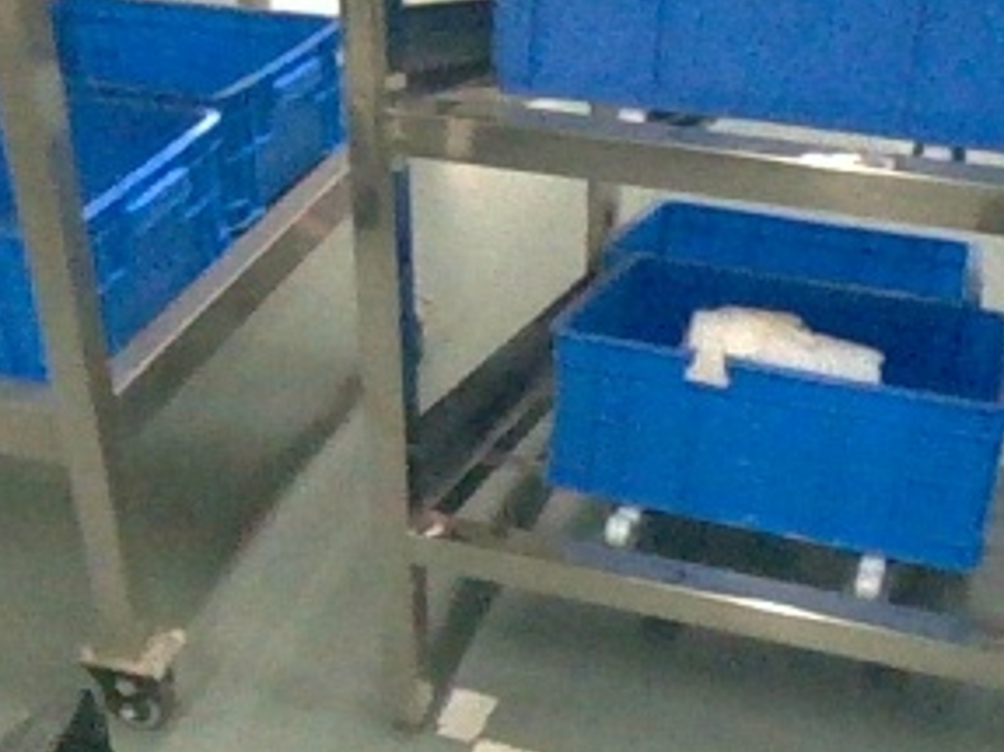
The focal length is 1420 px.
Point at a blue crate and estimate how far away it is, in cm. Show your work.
Position in the image: (820, 459)
Edges: (558, 358), (1001, 446)
Apparent span = sqrt((1001 - 558)^2 + (446 - 358)^2) = 452 px
True span: about 40.6 cm
Distance from the camera = focal length * true span / apparent span = 1420 * 40.6 / 452 = 127.5 cm
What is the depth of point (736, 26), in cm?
106.2
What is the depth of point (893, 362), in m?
1.529
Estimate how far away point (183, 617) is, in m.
1.624
